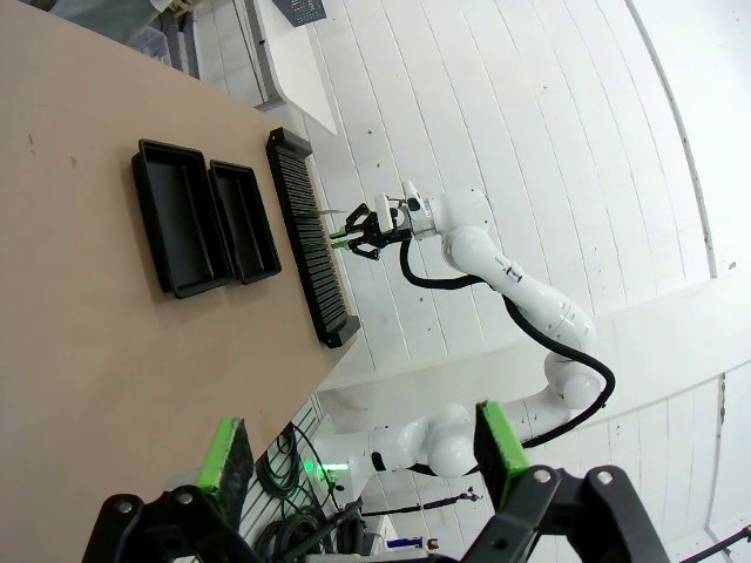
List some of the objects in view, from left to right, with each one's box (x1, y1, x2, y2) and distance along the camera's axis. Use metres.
- black plastic tray: [131, 140, 234, 298]; 0.508 m
- black plastic tray: [209, 161, 280, 284]; 0.677 m
- black slotted rack: [266, 128, 360, 348]; 0.889 m

